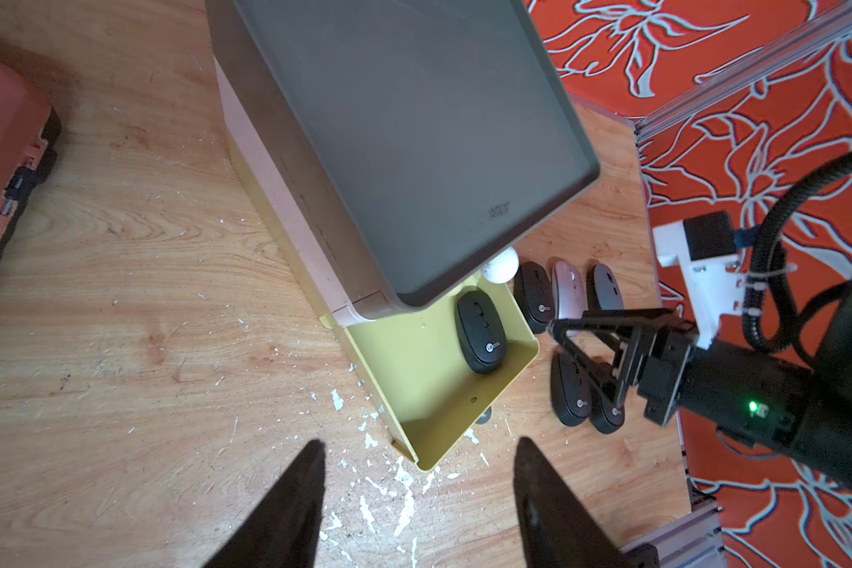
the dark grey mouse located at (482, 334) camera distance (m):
0.40
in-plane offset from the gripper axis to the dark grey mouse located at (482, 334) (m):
0.08 right, 0.16 down
